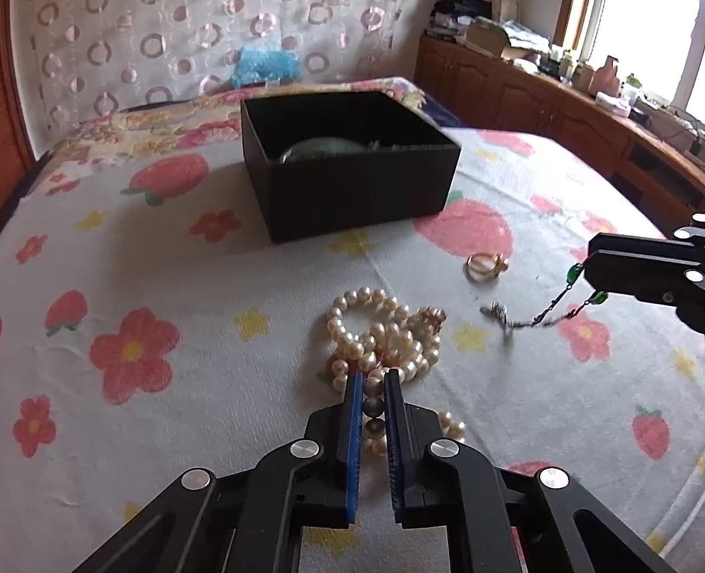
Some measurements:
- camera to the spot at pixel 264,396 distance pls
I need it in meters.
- 0.147 meters
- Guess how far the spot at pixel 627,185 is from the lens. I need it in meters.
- 0.972 meters
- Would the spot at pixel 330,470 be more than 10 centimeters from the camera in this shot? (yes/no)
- No
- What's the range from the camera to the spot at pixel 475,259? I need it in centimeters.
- 22.0 centimeters
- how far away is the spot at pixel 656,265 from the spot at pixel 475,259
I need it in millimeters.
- 128 millimeters
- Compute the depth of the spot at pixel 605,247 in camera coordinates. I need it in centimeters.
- 12.3 centimeters
